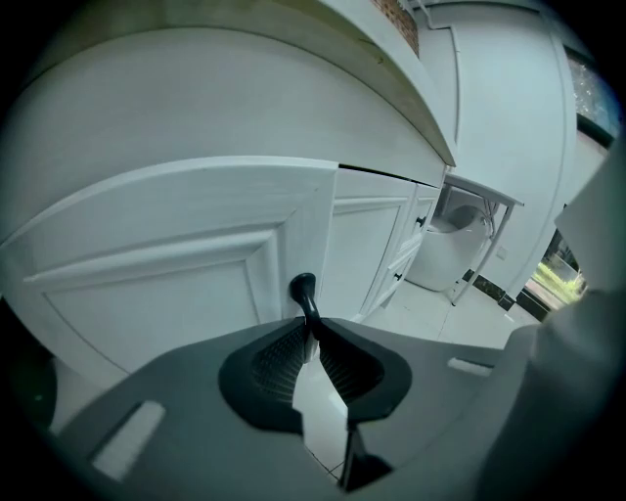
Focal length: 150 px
<question>I want to know how far the surface at (407, 300) is from the surface at (211, 246). Use inches.</question>
<answer>About 40.8 in apart.</answer>
<question>Can you tell how far the surface at (401, 192) is from the camera (inches)?</question>
<answer>It's roughly 9.4 in from the lens.</answer>
<question>How much distance separates the camera from the surface at (444, 238) (inches)?</question>
<answer>That's 27.4 in.</answer>
